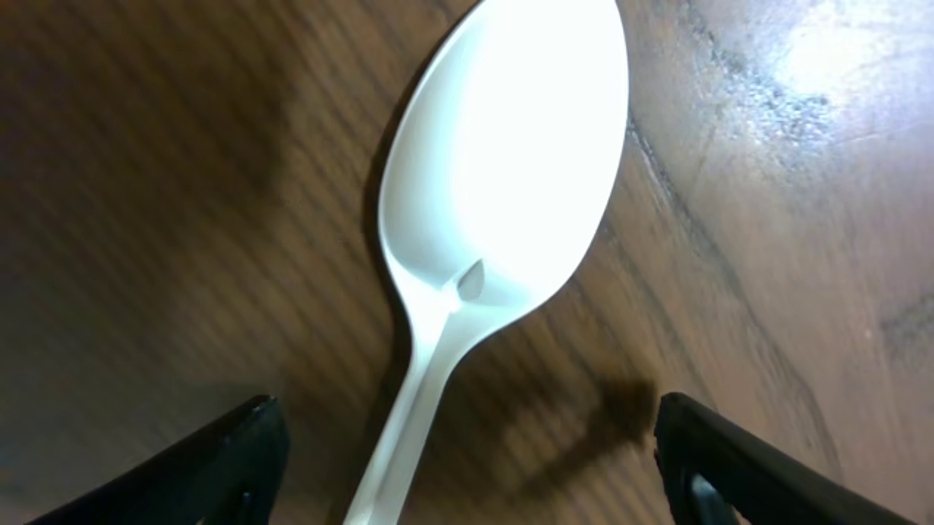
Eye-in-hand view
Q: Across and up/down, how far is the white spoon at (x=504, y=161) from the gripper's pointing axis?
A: right by 0.7 cm / up by 5.3 cm
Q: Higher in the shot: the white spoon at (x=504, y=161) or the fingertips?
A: the white spoon at (x=504, y=161)
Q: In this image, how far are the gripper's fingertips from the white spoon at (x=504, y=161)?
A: 5.4 cm
